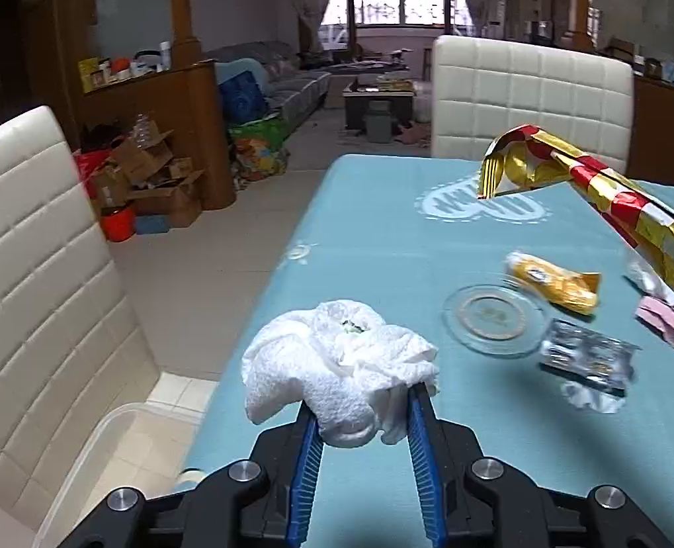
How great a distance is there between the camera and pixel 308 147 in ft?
10.141

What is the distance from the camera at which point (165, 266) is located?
184.1 cm

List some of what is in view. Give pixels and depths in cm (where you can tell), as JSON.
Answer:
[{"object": "teal tablecloth", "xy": [365, 239], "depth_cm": 41.5}, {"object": "round glass coaster", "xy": [498, 318]}, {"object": "silver blister pack", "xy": [587, 353], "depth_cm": 24.9}, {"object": "yellow snack wrapper", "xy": [552, 280], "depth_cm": 30.4}, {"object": "crumpled white tissue wad", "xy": [333, 363], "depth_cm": 10.6}, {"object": "clear plastic bin", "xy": [114, 458]}]

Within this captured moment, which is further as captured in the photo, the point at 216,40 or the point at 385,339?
the point at 216,40

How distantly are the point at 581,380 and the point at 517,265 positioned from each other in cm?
11.6

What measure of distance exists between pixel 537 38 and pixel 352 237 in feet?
15.168

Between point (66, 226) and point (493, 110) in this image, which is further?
point (493, 110)

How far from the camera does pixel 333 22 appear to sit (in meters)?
4.996

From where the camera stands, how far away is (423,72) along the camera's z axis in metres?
5.253

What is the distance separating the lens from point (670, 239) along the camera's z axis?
10.8 cm

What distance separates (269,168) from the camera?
2.585m

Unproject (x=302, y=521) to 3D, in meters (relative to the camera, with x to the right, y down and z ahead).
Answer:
(-0.008, 0.050, 0.071)

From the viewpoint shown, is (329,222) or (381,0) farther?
(381,0)

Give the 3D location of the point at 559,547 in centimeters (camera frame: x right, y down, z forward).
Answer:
(4.2, 5.2, 5.6)

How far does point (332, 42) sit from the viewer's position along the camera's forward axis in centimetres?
517.4

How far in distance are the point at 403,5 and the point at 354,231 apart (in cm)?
576.1

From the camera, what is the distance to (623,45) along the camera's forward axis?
1.628 m

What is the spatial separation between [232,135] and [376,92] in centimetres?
127.8
